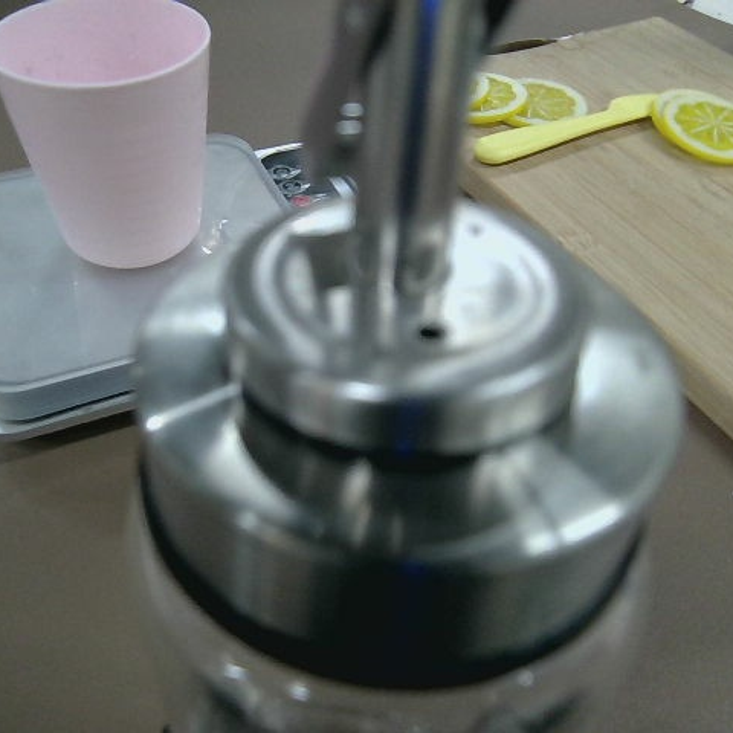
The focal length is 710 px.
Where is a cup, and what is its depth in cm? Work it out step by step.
Position in the image: (113, 130)
Opposite edges: (17, 134), (205, 134)
Span in pixels = 205 - 17 = 188 px
Actual span ≈ 6.5 cm
Distance from the camera = focal length × actual span / span in pixels = 710 × 6.5 / 188 = 24.5 cm
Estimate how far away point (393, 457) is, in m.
0.15
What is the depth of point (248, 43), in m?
0.52
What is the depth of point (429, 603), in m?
0.15
